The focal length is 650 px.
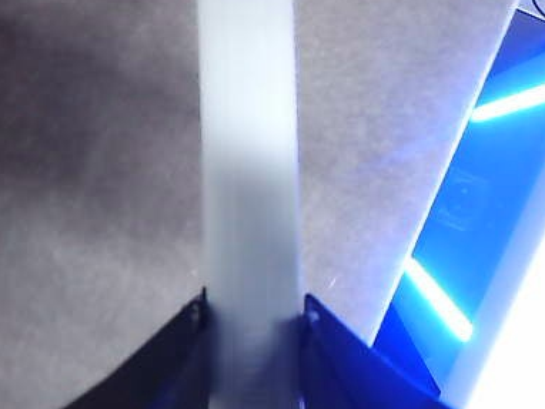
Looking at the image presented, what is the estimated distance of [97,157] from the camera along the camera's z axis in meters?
0.218

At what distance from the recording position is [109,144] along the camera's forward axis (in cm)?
21.7

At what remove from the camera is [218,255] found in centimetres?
11.5

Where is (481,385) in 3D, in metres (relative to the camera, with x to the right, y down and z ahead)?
(0.075, 0.065, 0.239)

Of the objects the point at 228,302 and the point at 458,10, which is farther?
the point at 458,10

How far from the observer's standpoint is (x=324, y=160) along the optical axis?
22.3cm

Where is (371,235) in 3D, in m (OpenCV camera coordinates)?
(0.035, 0.011, 0.227)

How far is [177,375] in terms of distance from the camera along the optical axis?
98mm

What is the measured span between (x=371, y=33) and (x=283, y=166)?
0.122m

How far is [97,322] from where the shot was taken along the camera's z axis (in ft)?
0.736

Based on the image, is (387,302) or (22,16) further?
(387,302)

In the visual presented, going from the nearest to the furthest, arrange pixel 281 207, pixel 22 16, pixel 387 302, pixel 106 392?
pixel 106 392 < pixel 281 207 < pixel 22 16 < pixel 387 302

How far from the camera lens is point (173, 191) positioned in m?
0.221

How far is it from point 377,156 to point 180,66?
0.242 feet

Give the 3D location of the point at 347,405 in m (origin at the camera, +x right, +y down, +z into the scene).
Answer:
(0.010, 0.028, 0.090)

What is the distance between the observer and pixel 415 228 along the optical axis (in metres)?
0.228

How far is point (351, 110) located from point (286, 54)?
0.114 m

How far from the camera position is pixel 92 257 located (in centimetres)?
22.1

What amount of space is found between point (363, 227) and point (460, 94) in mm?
56

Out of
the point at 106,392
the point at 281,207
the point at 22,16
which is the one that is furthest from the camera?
the point at 22,16

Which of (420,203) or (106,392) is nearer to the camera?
(106,392)
